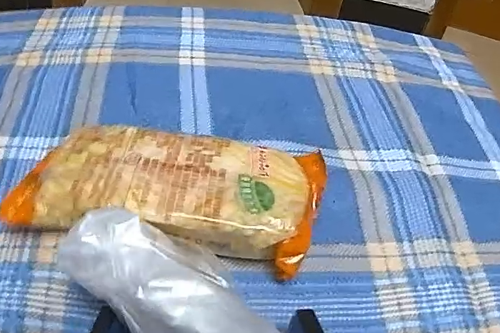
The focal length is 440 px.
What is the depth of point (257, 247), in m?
0.131
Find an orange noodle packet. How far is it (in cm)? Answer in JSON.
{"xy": [169, 192], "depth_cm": 13.4}
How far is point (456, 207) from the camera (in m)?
0.166
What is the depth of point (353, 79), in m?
0.214
